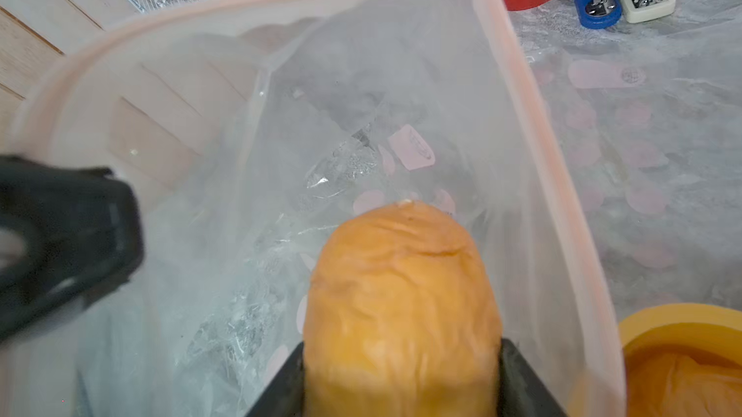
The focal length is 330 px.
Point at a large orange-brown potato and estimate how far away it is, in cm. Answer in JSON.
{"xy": [403, 320], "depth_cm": 7.4}
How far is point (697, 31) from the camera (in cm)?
29.9
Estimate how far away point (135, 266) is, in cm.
6.1
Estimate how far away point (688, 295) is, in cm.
20.9
